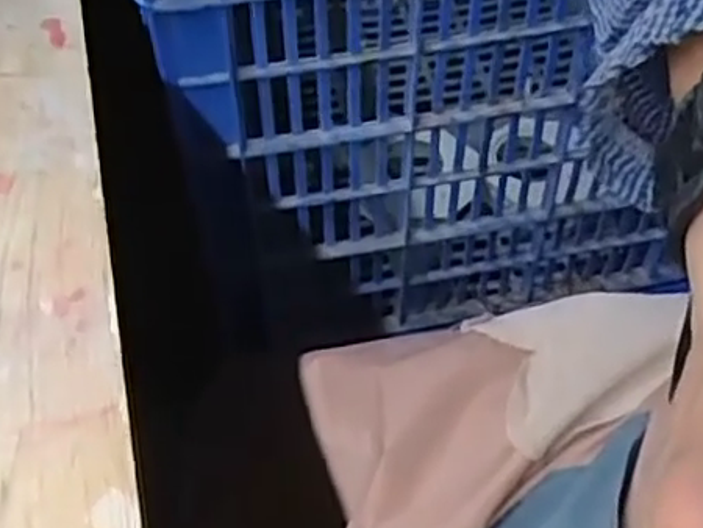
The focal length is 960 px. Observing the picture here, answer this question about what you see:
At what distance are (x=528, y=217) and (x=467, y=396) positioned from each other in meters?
0.279

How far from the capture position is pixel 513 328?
0.513 metres

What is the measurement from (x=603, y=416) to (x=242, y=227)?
0.317 metres

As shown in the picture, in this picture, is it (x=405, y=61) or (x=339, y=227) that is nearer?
(x=405, y=61)

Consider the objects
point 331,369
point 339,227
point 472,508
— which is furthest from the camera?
point 339,227

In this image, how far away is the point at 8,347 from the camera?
352 millimetres

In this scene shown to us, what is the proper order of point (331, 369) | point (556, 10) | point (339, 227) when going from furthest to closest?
point (339, 227)
point (556, 10)
point (331, 369)

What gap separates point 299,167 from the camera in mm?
644

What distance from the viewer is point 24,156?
411 millimetres

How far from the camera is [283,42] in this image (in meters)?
0.561

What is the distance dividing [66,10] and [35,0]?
0.020m

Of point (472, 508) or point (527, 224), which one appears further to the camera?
point (527, 224)

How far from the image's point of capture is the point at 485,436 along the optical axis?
484 mm

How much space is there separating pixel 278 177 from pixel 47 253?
0.287 meters

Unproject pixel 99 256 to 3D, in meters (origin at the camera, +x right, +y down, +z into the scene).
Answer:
(-0.100, -0.003, 0.380)

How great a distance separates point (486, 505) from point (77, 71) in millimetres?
284

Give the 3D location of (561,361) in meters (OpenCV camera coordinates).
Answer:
(0.108, 0.050, 0.500)

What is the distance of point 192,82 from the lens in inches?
22.14

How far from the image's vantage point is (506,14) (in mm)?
578

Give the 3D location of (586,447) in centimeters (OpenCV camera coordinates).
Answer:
(11.1, 8.6, 46.0)

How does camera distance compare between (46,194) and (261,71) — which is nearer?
(46,194)

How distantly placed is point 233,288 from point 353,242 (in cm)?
9.8

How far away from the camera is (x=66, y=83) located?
0.439 m
